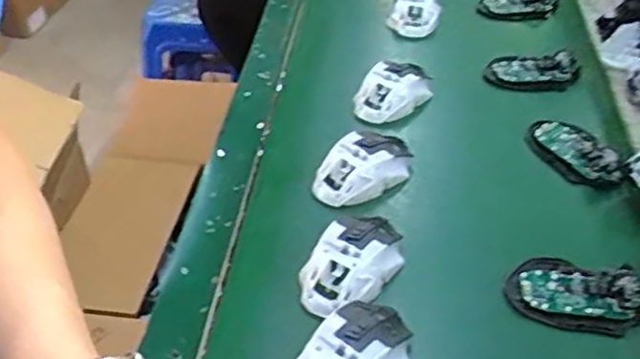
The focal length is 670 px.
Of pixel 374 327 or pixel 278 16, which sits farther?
pixel 278 16

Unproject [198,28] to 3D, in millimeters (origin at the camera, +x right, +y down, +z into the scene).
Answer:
(-277, -344, 1518)

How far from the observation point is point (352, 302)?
547 mm

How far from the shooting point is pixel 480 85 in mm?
810

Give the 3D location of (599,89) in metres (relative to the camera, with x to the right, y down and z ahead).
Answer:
(0.332, -0.107, 0.793)

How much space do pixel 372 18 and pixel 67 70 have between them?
57.35 inches

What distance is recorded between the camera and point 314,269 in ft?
1.857

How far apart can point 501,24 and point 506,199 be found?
361 millimetres

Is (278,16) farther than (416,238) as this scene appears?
Yes

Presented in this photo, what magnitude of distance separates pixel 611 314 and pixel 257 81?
469 mm

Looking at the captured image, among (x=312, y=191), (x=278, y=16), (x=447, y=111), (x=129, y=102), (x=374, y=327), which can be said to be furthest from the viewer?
(x=129, y=102)

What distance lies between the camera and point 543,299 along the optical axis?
555 millimetres

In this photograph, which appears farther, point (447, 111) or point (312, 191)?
point (447, 111)

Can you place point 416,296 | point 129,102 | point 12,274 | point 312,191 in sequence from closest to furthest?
point 12,274
point 416,296
point 312,191
point 129,102

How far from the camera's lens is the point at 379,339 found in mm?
498

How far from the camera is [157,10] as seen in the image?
157.7 centimetres

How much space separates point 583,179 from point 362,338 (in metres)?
0.323

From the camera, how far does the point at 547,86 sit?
0.809 metres

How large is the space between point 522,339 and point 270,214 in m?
0.265

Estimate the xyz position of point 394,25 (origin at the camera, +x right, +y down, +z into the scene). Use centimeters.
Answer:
(10.0, -20.5, 88.7)

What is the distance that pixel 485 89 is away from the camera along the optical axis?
0.805m

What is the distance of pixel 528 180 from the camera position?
679mm

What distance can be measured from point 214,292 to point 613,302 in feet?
1.097
